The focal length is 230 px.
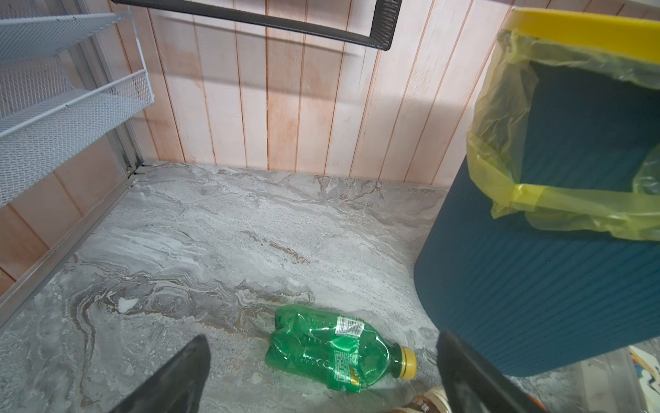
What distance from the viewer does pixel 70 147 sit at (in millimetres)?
247

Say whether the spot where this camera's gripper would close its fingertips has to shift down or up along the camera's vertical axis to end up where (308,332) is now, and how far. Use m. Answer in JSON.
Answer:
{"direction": "down", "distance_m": 0.063}

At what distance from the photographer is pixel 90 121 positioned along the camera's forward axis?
0.882 ft

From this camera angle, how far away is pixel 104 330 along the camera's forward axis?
25.5 centimetres

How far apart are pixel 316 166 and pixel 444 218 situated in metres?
0.34

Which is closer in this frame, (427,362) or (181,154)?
(427,362)

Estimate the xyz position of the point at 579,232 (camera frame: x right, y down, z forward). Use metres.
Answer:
(0.179, 0.012, 0.161)

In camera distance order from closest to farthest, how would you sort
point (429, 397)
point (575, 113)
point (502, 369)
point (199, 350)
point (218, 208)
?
point (199, 350) < point (575, 113) < point (429, 397) < point (502, 369) < point (218, 208)

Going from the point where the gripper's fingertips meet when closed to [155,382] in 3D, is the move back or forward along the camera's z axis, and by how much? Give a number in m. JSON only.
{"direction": "back", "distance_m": 0.025}

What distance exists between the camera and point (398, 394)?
250mm

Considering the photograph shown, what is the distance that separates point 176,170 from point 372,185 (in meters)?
0.42

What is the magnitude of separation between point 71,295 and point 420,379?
42.2 cm

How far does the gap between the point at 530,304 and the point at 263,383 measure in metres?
0.27

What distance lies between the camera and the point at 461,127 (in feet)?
1.75

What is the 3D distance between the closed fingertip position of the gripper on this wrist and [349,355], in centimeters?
17.6

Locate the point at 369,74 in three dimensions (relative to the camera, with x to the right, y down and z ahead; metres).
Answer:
(0.092, -0.256, 0.456)

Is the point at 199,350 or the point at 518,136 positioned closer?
the point at 199,350

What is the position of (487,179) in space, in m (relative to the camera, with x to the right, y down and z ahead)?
(0.138, -0.027, 0.194)

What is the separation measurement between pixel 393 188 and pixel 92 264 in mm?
537

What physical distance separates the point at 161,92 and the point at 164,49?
7.2 centimetres

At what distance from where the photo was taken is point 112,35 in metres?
0.39

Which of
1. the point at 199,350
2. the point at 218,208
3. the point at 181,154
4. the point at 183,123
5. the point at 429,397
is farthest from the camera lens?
the point at 181,154

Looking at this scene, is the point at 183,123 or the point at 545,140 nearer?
the point at 545,140

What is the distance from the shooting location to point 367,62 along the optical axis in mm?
443

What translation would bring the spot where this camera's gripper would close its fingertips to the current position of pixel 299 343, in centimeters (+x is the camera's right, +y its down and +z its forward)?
(-2.3, 6.9, 13.5)

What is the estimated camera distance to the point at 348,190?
507mm

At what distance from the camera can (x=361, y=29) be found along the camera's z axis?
41.2cm
